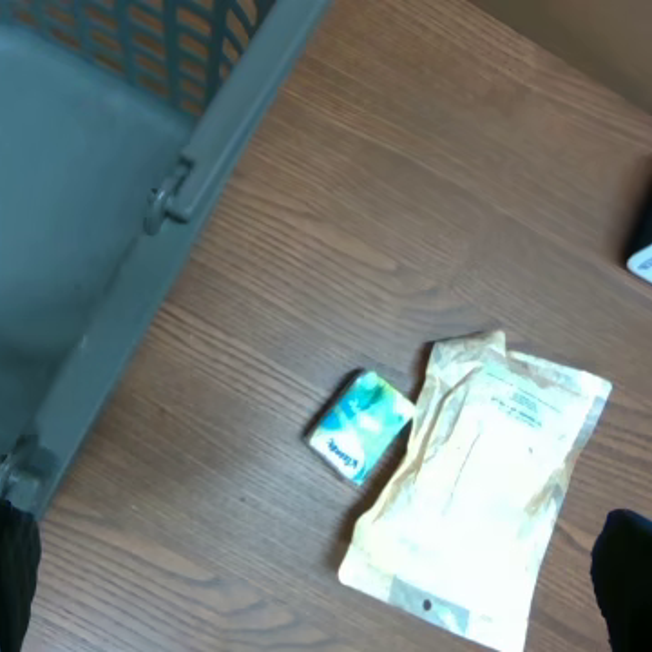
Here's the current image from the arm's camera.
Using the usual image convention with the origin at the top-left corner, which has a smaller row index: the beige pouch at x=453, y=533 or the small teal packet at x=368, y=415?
the small teal packet
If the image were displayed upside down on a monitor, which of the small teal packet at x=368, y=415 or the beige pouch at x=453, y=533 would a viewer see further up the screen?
the beige pouch
